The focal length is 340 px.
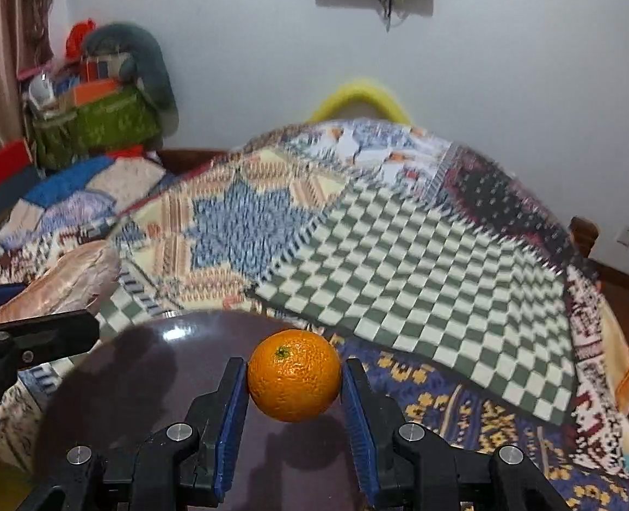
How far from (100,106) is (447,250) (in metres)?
1.445

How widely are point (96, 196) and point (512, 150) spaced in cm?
135.5

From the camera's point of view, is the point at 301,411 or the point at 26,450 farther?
the point at 26,450

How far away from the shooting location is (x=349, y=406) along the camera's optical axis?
0.311ft

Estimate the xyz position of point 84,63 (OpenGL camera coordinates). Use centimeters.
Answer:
(-102.6, 93.0, -109.9)

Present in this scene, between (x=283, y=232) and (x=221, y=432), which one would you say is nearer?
(x=221, y=432)

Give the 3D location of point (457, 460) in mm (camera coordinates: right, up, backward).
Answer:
(36, -48, -65)

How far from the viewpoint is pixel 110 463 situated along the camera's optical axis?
5.9 centimetres

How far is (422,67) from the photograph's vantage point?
3.320ft

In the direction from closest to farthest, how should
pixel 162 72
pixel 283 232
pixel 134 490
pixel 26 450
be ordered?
1. pixel 134 490
2. pixel 26 450
3. pixel 283 232
4. pixel 162 72

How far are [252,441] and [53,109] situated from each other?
1689 mm

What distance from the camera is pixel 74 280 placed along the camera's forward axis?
0.383 feet

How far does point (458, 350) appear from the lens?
20.6 centimetres

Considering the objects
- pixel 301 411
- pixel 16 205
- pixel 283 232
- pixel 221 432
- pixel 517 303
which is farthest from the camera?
pixel 16 205

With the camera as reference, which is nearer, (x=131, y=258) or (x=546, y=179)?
(x=131, y=258)

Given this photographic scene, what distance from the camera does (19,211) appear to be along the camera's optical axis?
2.146 ft

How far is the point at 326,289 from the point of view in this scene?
0.265 metres

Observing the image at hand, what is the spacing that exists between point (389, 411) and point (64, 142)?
64.68 inches

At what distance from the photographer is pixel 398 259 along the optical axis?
29.1 cm

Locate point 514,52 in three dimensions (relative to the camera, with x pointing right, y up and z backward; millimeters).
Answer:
(686, 705, -842)

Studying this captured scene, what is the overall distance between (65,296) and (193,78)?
1.497m

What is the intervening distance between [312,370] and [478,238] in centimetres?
28.2

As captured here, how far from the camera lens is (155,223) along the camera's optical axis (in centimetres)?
31.3
